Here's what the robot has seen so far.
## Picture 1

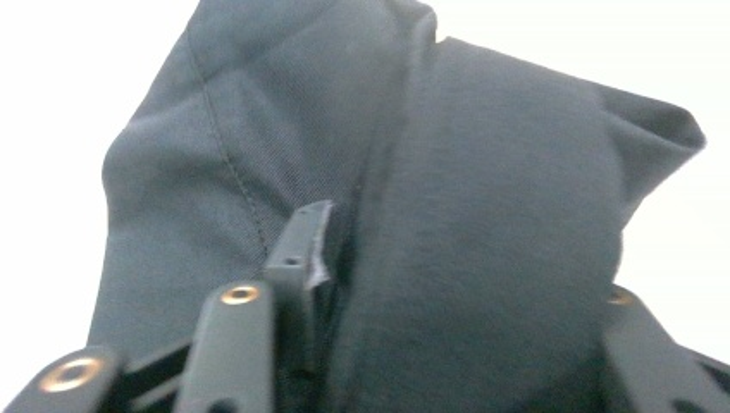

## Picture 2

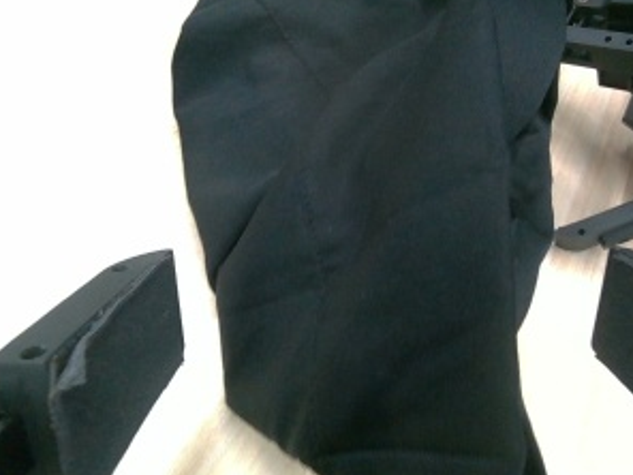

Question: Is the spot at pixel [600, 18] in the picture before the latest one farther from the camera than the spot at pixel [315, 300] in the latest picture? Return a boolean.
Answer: True

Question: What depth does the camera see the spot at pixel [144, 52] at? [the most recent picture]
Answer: 22.4 cm.

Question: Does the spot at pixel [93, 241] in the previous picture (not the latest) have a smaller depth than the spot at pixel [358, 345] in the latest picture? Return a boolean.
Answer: False

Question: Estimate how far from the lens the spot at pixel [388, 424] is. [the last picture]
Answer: 10.1 cm.

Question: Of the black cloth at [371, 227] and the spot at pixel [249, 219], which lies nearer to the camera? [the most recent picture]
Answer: The black cloth at [371, 227].

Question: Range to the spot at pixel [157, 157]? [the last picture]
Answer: 19.8 cm.

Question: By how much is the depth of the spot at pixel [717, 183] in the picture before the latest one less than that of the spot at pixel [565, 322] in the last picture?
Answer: 5.8 cm.

